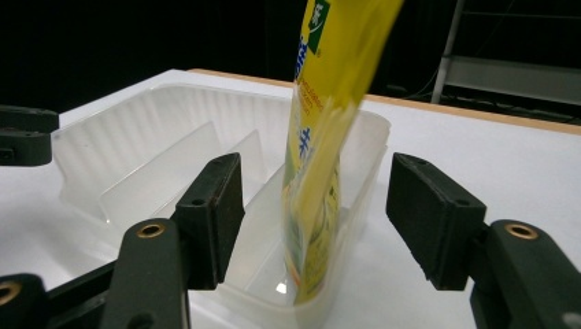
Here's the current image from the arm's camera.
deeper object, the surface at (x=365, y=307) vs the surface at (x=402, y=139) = The surface at (x=402, y=139).
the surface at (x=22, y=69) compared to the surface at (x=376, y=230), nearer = The surface at (x=376, y=230).
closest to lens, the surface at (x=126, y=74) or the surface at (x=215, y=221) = The surface at (x=215, y=221).
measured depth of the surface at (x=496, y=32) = 142.0 cm.
